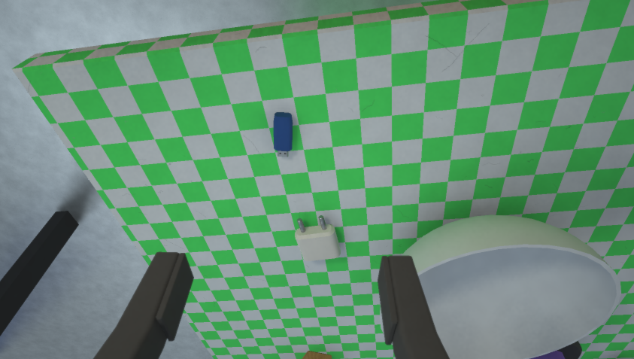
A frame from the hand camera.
the charger at 317,241 camera depth: 32.4 centimeters
sensor-to-bowl at 511,287 distance: 36.0 centimeters
foreground pick, the plug at 283,133 vs point 262,194: the plug at 283,133
